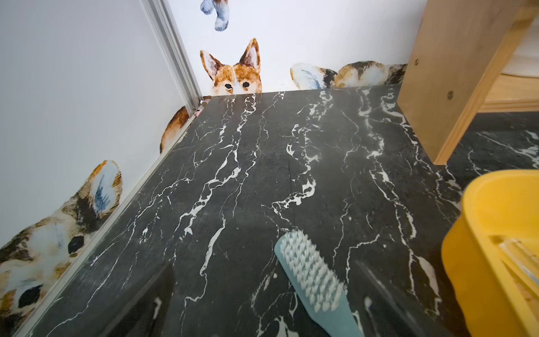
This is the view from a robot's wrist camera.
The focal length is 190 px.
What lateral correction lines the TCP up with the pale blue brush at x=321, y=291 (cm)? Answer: right: 4.6 centimetres
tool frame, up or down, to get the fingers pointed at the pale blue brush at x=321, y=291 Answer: down
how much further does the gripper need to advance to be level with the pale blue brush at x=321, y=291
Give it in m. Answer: 0.028 metres
